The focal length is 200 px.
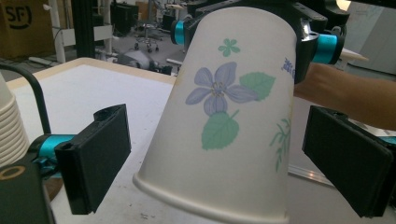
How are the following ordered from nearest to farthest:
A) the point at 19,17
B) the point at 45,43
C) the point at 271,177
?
the point at 271,177 < the point at 19,17 < the point at 45,43

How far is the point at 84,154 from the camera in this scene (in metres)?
0.065

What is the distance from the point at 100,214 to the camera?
21.4 centimetres

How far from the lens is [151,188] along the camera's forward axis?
0.229 ft

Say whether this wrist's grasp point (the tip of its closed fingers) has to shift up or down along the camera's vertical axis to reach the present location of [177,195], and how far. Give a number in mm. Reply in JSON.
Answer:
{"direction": "down", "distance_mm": 20}

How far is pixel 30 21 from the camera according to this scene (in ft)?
7.193

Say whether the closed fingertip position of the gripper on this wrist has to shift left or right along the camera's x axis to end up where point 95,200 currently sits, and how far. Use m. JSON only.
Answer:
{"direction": "left", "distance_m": 0.045}

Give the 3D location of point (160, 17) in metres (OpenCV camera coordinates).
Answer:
(-0.753, -1.881, 4.005)

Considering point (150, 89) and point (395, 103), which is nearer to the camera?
point (395, 103)

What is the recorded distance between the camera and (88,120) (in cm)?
35.1

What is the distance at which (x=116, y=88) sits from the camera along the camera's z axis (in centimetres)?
47.9

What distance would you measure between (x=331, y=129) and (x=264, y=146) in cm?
4.4

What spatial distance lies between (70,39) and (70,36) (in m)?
0.025

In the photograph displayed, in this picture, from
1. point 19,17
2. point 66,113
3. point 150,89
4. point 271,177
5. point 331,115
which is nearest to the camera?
point 271,177

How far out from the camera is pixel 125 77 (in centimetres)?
54.3

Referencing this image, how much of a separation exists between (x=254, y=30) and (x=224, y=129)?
4.0cm

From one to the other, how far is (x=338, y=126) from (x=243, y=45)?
2.08 inches

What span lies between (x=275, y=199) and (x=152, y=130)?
1.042 ft

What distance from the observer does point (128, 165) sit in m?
0.281

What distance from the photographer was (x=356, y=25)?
3755mm

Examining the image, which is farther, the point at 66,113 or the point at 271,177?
the point at 66,113

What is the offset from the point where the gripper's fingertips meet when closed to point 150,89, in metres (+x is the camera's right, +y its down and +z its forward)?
(-0.131, -0.065, 0.396)

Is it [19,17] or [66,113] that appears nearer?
[66,113]

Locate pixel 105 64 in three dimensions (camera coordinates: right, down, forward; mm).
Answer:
(-279, -141, 605)

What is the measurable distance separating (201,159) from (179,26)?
0.095 metres

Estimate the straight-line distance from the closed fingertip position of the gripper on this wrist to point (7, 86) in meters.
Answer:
0.189

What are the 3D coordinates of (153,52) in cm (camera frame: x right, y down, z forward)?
(-68.2, -92.3, 310.3)
